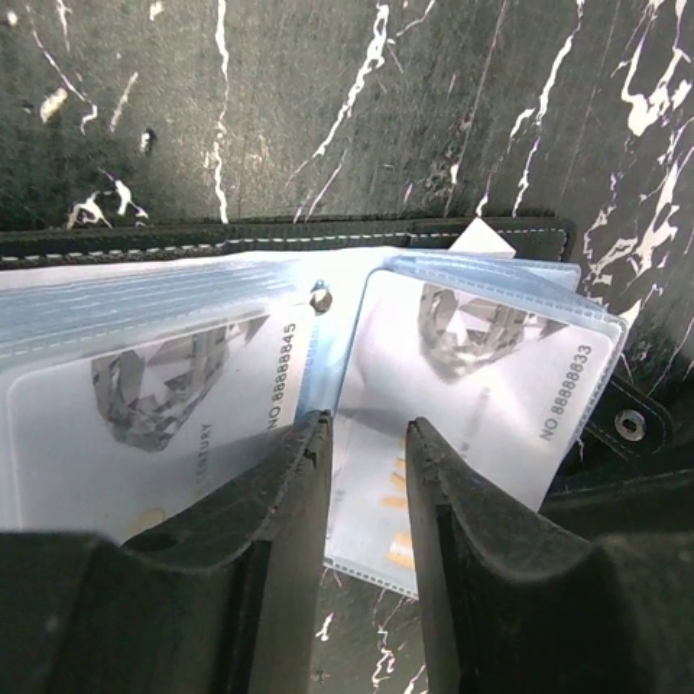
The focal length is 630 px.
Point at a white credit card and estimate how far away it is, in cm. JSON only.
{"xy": [140, 422], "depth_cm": 10.3}
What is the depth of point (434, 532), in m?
0.088
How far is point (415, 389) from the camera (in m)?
0.144
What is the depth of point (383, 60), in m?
0.111
